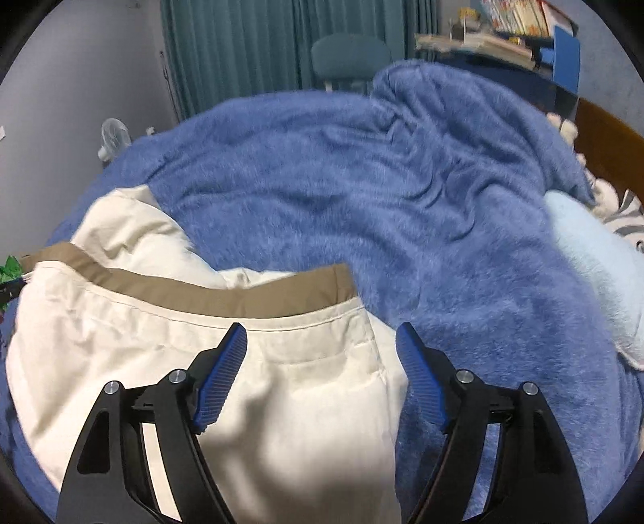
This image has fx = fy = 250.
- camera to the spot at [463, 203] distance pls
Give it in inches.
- 13.3 in from the camera.
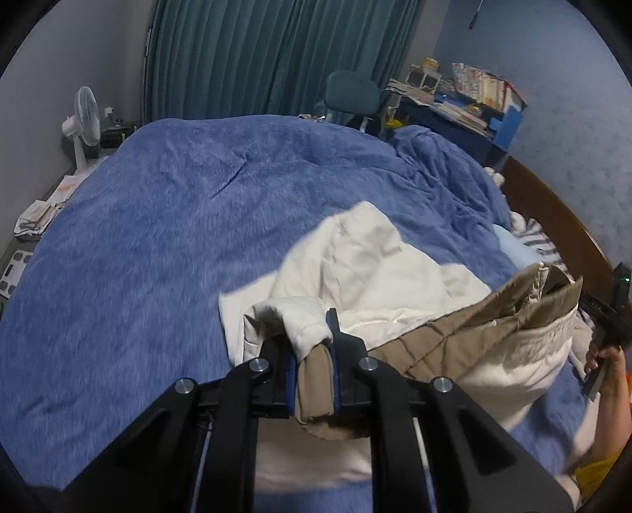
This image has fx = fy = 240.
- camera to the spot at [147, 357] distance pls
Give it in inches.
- 9.5 in from the camera.
